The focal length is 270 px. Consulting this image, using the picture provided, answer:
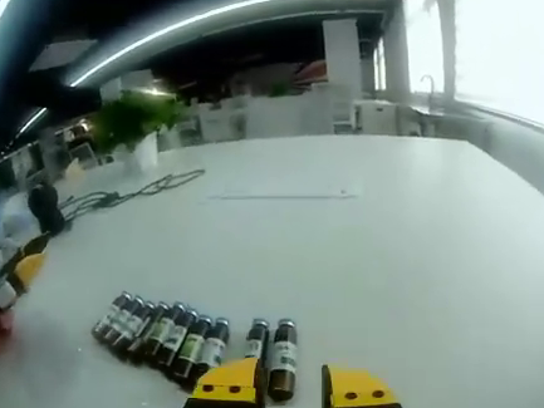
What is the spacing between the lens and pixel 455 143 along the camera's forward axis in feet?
2.67

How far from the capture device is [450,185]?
0.46m

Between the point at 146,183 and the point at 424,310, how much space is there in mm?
769

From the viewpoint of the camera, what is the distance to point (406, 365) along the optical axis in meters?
0.15

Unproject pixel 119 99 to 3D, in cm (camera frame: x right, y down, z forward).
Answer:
(-54.0, -38.0, 77.8)

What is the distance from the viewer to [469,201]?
0.38m

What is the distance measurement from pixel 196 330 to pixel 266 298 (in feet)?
0.26

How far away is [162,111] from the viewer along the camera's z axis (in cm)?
82.5

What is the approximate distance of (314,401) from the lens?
14.4 centimetres

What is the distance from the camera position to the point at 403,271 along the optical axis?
25.3cm

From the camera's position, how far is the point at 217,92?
5.19 meters

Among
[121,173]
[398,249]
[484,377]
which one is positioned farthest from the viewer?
[121,173]

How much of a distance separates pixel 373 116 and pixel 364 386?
301.7 cm

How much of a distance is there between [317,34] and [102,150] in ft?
17.38

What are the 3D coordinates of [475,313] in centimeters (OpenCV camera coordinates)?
(18.7, 9.7, 17.7)

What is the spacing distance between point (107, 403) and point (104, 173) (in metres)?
1.20

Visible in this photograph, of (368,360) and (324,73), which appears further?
(324,73)

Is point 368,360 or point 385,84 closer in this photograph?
point 368,360

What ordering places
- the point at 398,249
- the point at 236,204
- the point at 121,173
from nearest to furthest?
1. the point at 398,249
2. the point at 236,204
3. the point at 121,173

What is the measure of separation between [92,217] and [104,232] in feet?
0.50

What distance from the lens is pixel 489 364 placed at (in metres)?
0.12

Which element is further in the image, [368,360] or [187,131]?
[187,131]

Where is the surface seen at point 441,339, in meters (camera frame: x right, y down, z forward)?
(0.138, 0.109, 0.164)
